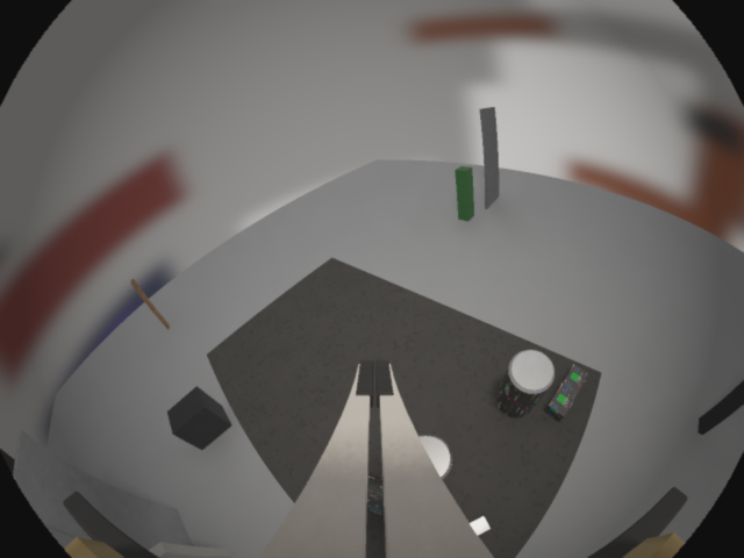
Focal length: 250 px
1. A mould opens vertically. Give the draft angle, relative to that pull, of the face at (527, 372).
90 degrees
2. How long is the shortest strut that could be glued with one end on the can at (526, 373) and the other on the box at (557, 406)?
2.0 cm
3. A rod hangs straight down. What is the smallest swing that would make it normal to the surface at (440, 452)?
0 degrees
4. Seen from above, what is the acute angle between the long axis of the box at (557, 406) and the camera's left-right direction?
35 degrees
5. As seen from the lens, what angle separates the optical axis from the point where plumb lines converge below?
52 degrees
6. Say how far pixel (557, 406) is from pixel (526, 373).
11.8 cm
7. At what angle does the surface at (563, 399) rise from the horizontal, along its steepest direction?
1 degree
